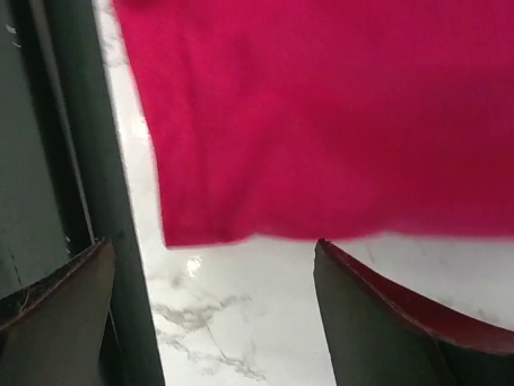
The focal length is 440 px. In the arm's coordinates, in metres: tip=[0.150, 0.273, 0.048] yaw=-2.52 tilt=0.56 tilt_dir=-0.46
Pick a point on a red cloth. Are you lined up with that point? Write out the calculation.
Red cloth: pixel (347, 78)
Spot straight below the gripper: (233, 219)
Error right in the picture ≈ 0.038 m
Error up in the picture ≈ 0.055 m
Picture right, in the arm's axes = (cos(yaw), sin(yaw)) = (cos(-2.52), sin(-2.52)) = (-0.813, -0.582)
Picture up, in the arm's axes = (-sin(yaw), cos(yaw)) = (0.582, -0.813)
Move = error right × picture right + error up × picture up = 0.038 × (-0.813, -0.582) + 0.055 × (0.582, -0.813) = (0.001, -0.067) m
Target = tip + move = (0.150, 0.273) + (0.001, -0.067) = (0.151, 0.206) m
Length of the move = √(0.001² + (-0.067)²) = 0.067 m
Lined up (within 0.02 m)? 0.067 ≥ 0.02, so no
